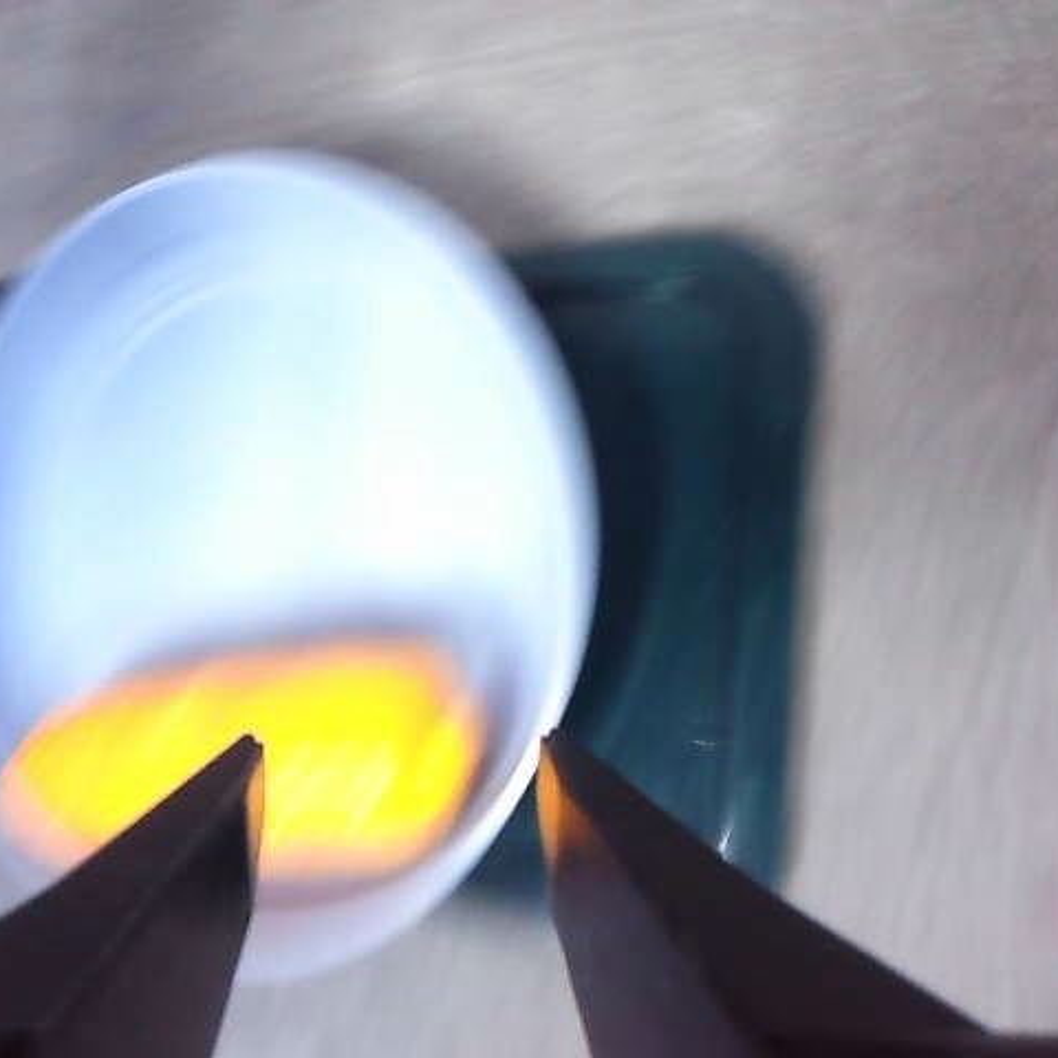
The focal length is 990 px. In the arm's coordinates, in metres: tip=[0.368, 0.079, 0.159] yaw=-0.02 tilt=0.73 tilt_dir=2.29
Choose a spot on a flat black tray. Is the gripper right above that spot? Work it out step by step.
Flat black tray: at (691, 554)
Where the gripper would land: (666, 726)
Gap right in the image ≈ 0.007 m
Gap up in the image ≈ 0.038 m
Image right, in the arm's axes = (cos(yaw), sin(yaw)) = (cos(-0.02), sin(-0.02)) = (1.000, -0.020)
Image up, in the arm's axes = (-sin(yaw), cos(yaw)) = (0.020, 1.000)
Move = gap right · image right + gap up · image up = 0.007 · (1.000, -0.020) + 0.038 · (0.020, 1.000) = (0.008, 0.038) m
Target = tip + move = (0.368, 0.079) + (0.008, 0.038) = (0.376, 0.117) m
Length of the move = √(0.008² + 0.038²) = 0.039 m
Lined up (within 0.02 m)? 0.039 ≥ 0.02, so no
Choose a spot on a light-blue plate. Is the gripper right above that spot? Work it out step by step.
Light-blue plate: at (252, 397)
Where the gripper would land: (666, 726)
Gap right in the image ≈ -0.109 m
Gap up in the image ≈ 0.086 m
Image right, in the arm's axes = (cos(yaw), sin(yaw)) = (cos(-0.02), sin(-0.02)) = (1.000, -0.020)
Image up, in the arm's axes = (-sin(yaw), cos(yaw)) = (0.020, 1.000)
Move = gap right · image right + gap up · image up = -0.109 · (1.000, -0.020) + 0.086 · (0.020, 1.000) = (-0.107, 0.088) m
Target = tip + move = (0.368, 0.079) + (-0.107, 0.088) = (0.261, 0.167) m
Length of the move = √((-0.107)² + 0.088²) = 0.139 m
Lined up (within 0.02 m)? 0.139 ≥ 0.02, so no
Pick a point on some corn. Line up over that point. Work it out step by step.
Corn: at (338, 746)
Where the gripper would land: (666, 726)
Gap right in the image ≈ -0.055 m
Gap up in the image ≈ -0.004 m
Image right, in the arm's axes = (cos(yaw), sin(yaw)) = (cos(-0.02), sin(-0.02)) = (1.000, -0.020)
Image up, in the arm's axes = (-sin(yaw), cos(yaw)) = (0.020, 1.000)
Move = gap right · image right + gap up · image up = -0.055 · (1.000, -0.020) + (-0.004) · (0.020, 1.000) = (-0.055, -0.003) m
Target = tip + move = (0.368, 0.079) + (-0.055, -0.003) = (0.313, 0.076) m
Length of the move = √((-0.055)² + (-0.003)²) = 0.055 m
Lined up before moving (within 0.02 m)? 0.055 ≥ 0.02, so no
